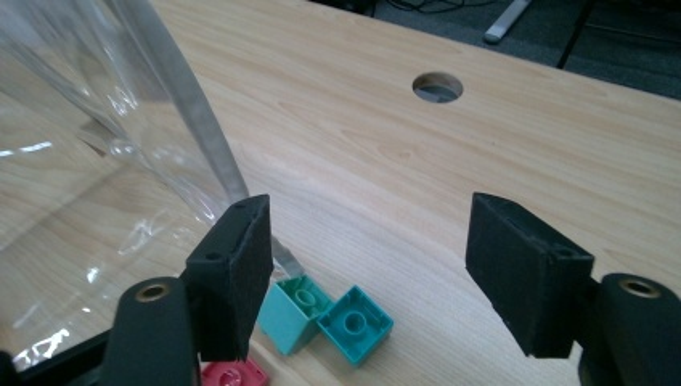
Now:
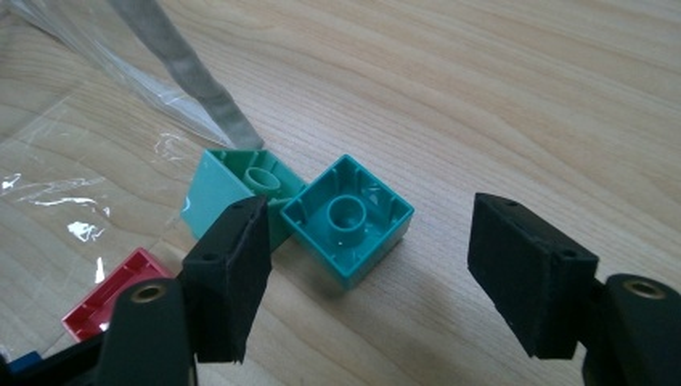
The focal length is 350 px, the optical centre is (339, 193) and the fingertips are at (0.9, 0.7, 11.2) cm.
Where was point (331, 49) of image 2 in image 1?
[346, 197]
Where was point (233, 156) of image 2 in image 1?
[288, 283]
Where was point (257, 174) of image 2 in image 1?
[302, 295]
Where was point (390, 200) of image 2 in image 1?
[380, 316]
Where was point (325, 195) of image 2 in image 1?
[342, 309]
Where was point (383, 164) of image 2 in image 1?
[378, 284]
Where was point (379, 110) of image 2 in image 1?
[377, 244]
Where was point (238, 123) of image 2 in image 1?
[290, 261]
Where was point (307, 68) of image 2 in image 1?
[330, 211]
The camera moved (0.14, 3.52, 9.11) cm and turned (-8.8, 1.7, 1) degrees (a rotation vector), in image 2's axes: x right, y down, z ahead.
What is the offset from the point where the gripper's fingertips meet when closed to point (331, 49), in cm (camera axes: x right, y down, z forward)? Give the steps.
Same point in image 1: (346, 197)
Lens distortion: small
With the camera's turn undone = (346, 197) rotated by (8.8, -1.7, -1) degrees = (335, 143)
Disparity in y = 143 − 49 = 94 px
Pixels from centre = 143 − 193 = -50 px
Depth = (focal length × move down − pixels from centre × move ahead) / disparity = (350 × 3.52 − (-50) × 9.11) / 94 = (1232 − (-455.5)) / 94 = 1687.5 / 94 = 18.0 cm
Right of the camera = (x − centre x) × depth / focal length = (331 − 339) × 18.0 / 350 = -0.4 cm
Down from the camera = (y − centre y) × depth / focal length = (49 − 193) × 18.0 / 350 = -7.4 cm
From the fingertips = (right, down, depth) − fingertips = (-0.4, -7.4, 18.0) − (0.9, 0.7, 11.2) = (-1.3, -8.1, 6.8) cm
Between the fingers? no
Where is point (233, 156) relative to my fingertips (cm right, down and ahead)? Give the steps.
Same point in image 1: (288, 283)
Lens distortion: small
With the camera's turn undone = (288, 283) rotated by (8.8, -1.7, -1) degrees = (280, 229)
Disparity in y = 229 − 156 = 73 px
Pixels from centre = 229 − 193 = 36 px
Depth = (focal length × move down − pixels from centre × move ahead) / disparity = (350 × 3.52 − 36 × 9.11) / 73 = (1232 − 327.96) / 73 = 904.04 / 73 = 12.4 cm
Right of the camera = (x − centre x) × depth / focal length = (233 − 339) × 12.4 / 350 = -3.8 cm
Down from the camera = (y − centre y) × depth / focal length = (156 − 193) × 12.4 / 350 = -1.3 cm
From the fingertips = (right, down, depth) − fingertips = (-3.8, -1.3, 12.4) − (0.9, 0.7, 11.2) = (-4.7, -2.0, 1.2) cm
Between the fingers? no
